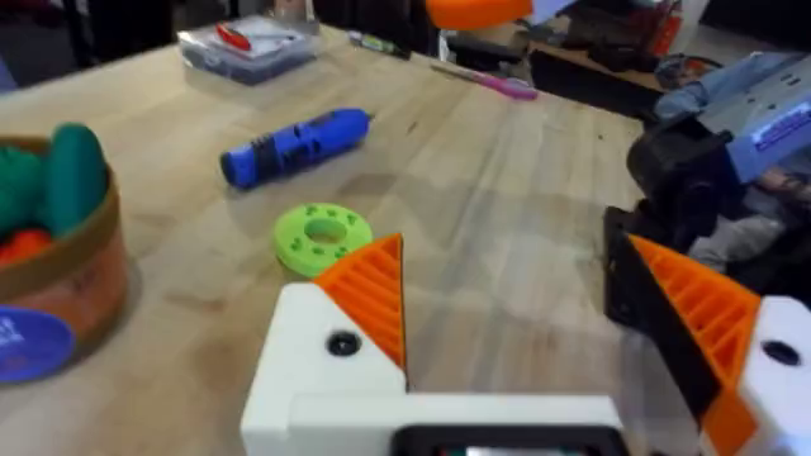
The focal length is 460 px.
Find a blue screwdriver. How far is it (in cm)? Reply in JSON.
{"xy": [294, 143], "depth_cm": 50.3}
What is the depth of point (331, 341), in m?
0.117
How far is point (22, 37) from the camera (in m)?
2.666
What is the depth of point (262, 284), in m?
0.381
